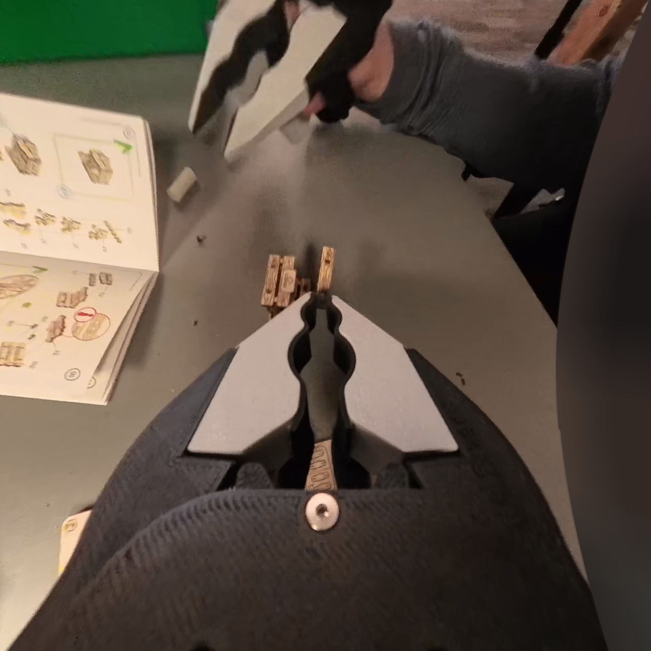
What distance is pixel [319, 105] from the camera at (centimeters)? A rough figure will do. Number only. 20
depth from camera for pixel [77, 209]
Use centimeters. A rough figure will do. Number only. 17
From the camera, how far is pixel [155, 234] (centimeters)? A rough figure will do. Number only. 18
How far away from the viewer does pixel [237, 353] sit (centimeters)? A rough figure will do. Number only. 9
